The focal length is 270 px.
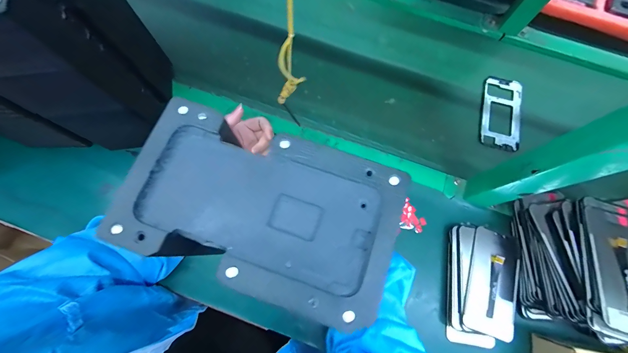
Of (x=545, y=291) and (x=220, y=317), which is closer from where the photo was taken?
(x=545, y=291)

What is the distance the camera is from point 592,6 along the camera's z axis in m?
0.55

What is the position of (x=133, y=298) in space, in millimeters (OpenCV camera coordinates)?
(-232, 157, 343)

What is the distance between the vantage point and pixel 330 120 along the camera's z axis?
525 mm

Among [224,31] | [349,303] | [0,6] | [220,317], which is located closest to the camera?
[349,303]

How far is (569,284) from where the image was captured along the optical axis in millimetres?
369

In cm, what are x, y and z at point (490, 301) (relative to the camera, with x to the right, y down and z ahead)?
(26.9, 19.1, 40.8)

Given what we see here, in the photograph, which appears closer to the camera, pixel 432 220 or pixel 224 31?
pixel 432 220

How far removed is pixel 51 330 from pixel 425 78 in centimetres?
67.6

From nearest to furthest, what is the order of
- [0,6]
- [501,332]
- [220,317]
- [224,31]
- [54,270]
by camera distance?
[0,6] → [54,270] → [501,332] → [220,317] → [224,31]

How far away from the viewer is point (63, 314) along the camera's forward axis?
0.25 metres

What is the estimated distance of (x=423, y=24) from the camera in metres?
0.59

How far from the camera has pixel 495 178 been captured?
39.7 cm

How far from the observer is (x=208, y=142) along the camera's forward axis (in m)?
0.20

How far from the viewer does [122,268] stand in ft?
1.21

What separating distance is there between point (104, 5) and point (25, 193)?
38.7 cm

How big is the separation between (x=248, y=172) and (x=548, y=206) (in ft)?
1.52

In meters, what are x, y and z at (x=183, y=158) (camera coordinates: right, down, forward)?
(-0.097, -0.014, 0.198)

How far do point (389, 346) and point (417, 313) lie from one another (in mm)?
133

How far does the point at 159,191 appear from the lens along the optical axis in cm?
19.1

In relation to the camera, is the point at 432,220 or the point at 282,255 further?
the point at 432,220

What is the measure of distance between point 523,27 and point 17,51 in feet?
2.70

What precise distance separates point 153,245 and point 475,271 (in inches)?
17.71
